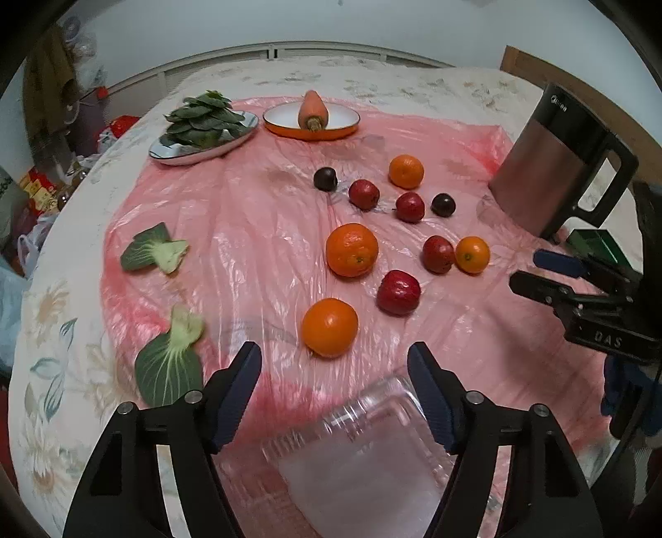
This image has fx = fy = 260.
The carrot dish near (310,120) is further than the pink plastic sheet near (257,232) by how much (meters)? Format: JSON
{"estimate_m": 0.103}

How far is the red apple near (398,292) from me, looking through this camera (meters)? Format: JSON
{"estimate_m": 0.185}

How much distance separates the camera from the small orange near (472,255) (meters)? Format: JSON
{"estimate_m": 0.213}

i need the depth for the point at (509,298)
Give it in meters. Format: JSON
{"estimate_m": 0.205}

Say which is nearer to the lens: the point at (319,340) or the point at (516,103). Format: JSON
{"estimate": "point at (319,340)"}

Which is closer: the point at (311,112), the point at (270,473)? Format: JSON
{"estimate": "point at (270,473)"}

